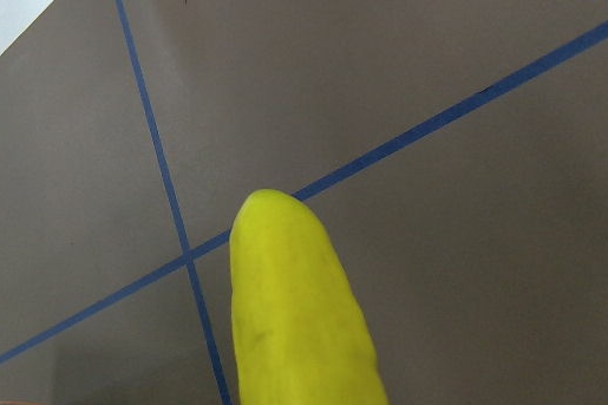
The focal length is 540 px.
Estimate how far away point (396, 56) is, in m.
0.43
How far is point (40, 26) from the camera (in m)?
0.73
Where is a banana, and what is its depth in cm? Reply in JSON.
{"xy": [311, 385], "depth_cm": 13.9}
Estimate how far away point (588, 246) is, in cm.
33.8
